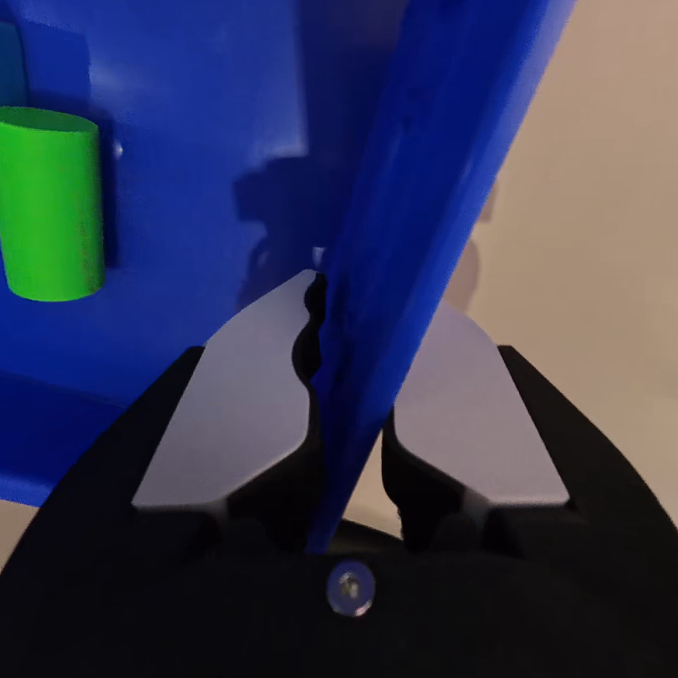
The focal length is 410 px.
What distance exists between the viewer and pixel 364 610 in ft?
0.174

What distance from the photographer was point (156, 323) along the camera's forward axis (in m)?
0.190

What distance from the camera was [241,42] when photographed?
5.01 inches

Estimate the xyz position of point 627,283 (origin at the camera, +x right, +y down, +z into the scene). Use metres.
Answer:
(0.121, -0.024, 0.164)

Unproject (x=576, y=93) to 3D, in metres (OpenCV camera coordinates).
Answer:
(0.081, -0.085, 0.129)

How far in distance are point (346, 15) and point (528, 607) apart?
15.2 cm

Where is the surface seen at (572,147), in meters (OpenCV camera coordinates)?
(0.085, -0.070, 0.138)

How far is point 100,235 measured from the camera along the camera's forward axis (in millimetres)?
156

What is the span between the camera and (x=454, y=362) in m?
0.091

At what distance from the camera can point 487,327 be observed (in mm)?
181

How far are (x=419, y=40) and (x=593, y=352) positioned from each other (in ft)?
0.502

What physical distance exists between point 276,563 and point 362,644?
14 mm

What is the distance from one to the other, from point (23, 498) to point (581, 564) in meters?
0.215

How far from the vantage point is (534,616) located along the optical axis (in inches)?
1.97

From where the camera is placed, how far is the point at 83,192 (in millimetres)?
140

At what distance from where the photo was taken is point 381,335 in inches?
3.27

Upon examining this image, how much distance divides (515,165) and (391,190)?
7.6cm
